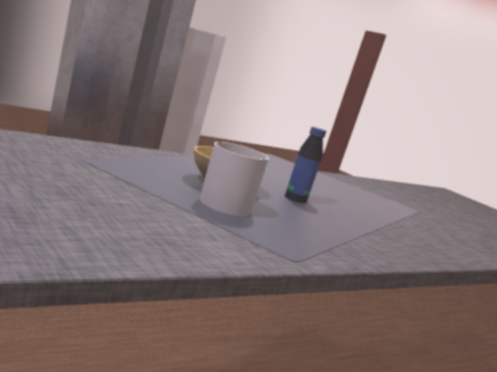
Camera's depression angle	13°
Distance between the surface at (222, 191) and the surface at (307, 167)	25.4cm
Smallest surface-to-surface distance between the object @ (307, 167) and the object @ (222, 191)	16.2cm
